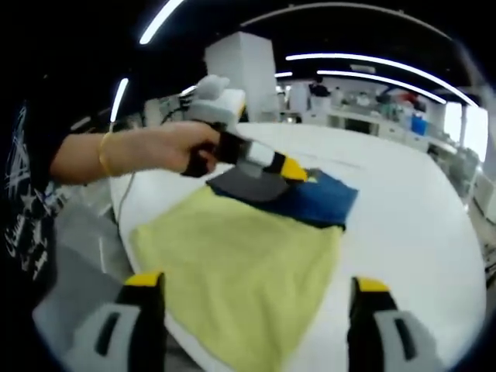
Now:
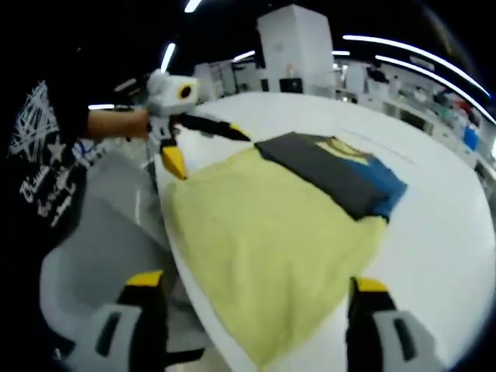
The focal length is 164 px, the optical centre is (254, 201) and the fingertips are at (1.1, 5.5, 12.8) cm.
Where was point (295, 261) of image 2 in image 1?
[263, 284]
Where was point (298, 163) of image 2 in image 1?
[250, 194]
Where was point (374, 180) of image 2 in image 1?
[325, 194]
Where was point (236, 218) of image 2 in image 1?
[200, 256]
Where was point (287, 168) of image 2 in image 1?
[240, 200]
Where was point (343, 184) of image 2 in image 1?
[296, 203]
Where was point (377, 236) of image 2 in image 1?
[336, 245]
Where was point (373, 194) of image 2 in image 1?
[326, 206]
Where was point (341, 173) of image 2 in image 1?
[292, 194]
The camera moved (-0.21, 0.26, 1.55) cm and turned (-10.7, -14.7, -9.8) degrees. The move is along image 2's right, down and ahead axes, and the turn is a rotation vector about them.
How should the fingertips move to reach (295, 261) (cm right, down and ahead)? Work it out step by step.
Same point in image 1: (263, 284)
Lens distortion: small
Corrected for the turn = (263, 284) rotated by (10.7, 14.7, 9.8) degrees = (293, 254)
Shift in y = 254 - 261 = -7 px, too small to triangulate
Depth ≈ 17.7 cm
Right of the camera ≈ 4.8 cm
Down from the camera ≈ 7.0 cm
From the fingertips = (right, down, depth) - fingertips = (4.8, 7.0, 17.7) - (1.1, 5.5, 12.8) = (3.7, 1.5, 4.9) cm
Is that point where the fingertips would close? no
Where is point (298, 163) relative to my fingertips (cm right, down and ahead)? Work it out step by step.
Same point in image 1: (250, 194)
Lens distortion: small
Corrected for the turn = (250, 194) rotated by (10.7, 14.7, 9.8) degrees = (297, 165)
Shift in y = 165 - 163 = 2 px, too small to triangulate
Depth ≈ 31.2 cm
Right of the camera ≈ 8.8 cm
Down from the camera ≈ -7.5 cm
From the fingertips = (right, down, depth) - fingertips = (8.8, -7.5, 31.2) - (1.1, 5.5, 12.8) = (7.7, -13.0, 18.4) cm
Is that point where the fingertips would close? no
